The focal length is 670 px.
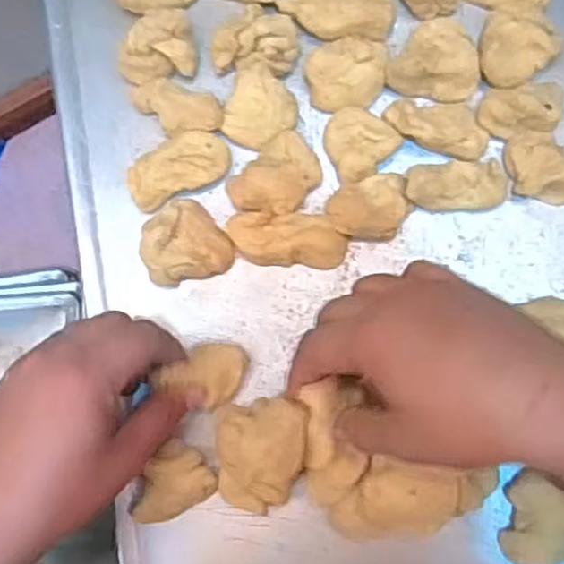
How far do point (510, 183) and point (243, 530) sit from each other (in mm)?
242

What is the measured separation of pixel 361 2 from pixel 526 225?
0.506 feet

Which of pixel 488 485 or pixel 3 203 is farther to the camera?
pixel 3 203

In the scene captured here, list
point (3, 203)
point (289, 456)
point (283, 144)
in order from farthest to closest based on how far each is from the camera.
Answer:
point (3, 203) → point (283, 144) → point (289, 456)

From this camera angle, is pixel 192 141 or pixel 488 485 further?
pixel 192 141

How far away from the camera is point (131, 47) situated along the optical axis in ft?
1.23

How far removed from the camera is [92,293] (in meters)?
0.38

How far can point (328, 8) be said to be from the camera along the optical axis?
1.257 feet

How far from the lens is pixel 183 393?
341 mm

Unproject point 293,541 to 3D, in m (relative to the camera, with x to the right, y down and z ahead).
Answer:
(0.006, 0.141, 0.355)

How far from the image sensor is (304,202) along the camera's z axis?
1.259 ft

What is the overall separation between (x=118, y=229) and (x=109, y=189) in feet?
0.08

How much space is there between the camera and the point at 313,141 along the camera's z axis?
15.31 inches

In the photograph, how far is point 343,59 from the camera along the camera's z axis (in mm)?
374

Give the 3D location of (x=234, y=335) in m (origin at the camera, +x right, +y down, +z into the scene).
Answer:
(-0.027, 0.031, 0.375)

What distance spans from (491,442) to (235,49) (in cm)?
24.8

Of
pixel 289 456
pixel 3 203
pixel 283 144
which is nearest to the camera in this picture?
pixel 289 456

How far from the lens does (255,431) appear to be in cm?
33.0

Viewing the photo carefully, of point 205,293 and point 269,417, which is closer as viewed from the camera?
point 269,417

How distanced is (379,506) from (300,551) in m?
0.06

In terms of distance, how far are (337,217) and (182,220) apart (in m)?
0.09

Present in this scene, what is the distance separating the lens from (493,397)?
0.824ft

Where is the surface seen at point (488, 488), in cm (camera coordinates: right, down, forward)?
(10.5, 10.5, 33.5)
